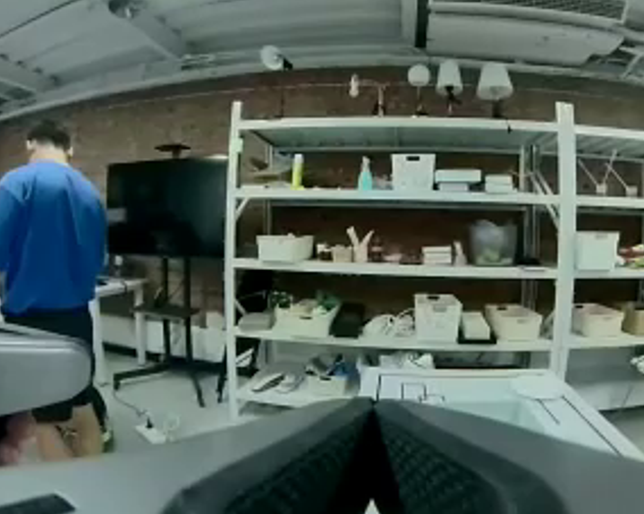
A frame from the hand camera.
Estimate the camera's range to the spot at pixel x=404, y=69. Tell me briefly.

2.47 metres from the camera.

Could you estimate how much farther the spot at pixel x=132, y=277 is from the camera than the spot at pixel x=202, y=232? Answer in a sentence.

My estimate is 0.64 metres.

Has the spot at pixel x=391, y=270 got more than 3.3 metres of space between it and the camera? Write 1 for yes and 0 for no.

0

How far from the camera would you say the spot at pixel x=477, y=374 is? Answer in a sentence.

Its depth is about 0.98 metres.

Does the spot at pixel x=239, y=12 sit beyond the 1 metre mark from the camera? Write 1 for yes and 0 for no.

1

Tell me the distance between the camera and the spot at pixel x=293, y=19. Tell me briefly.

About 2.46 metres from the camera.

Checking: how far is the spot at pixel x=404, y=69 from the spot at pixel x=132, y=277? Tell me briefly.

Close to 3.09 metres.

